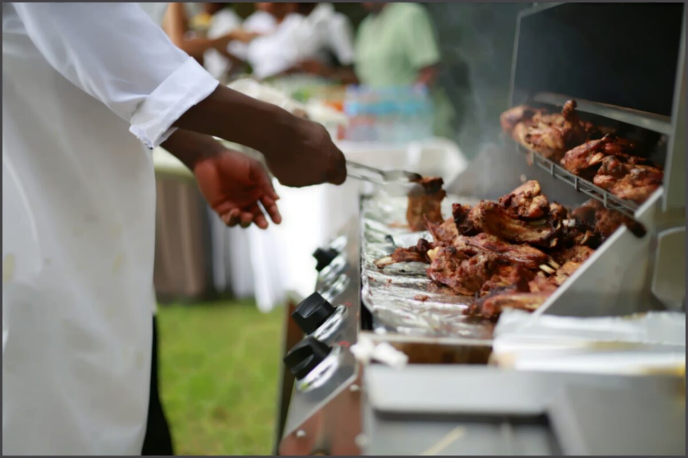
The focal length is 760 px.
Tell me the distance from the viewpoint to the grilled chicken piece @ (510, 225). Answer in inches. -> 45.0 inches
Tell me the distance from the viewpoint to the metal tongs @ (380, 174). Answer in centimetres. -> 137.2 centimetres
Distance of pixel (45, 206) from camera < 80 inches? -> yes
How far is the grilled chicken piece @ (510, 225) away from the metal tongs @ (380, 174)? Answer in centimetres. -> 30.8 centimetres
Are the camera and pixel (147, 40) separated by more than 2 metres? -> no
